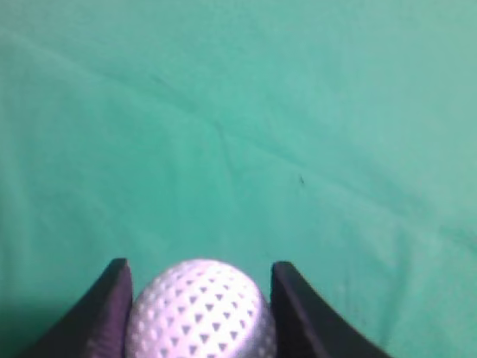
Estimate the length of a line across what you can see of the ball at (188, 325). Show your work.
Physical span ≈ 3.4 cm
Edge pixels: (128, 325), (274, 325)
Span in pixels = 274 - 128 = 146 px
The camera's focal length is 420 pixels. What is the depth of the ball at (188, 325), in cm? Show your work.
Distance = focal length × physical span / span in pixels = 420 × 3.4 / 146 = 9.8 cm
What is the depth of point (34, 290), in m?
0.28
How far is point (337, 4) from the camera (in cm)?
27.3
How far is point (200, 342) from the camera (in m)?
0.09
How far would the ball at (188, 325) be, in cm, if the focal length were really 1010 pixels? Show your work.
Distance = focal length × physical span / span in pixels = 1010 × 3.4 / 146 = 23.5 cm
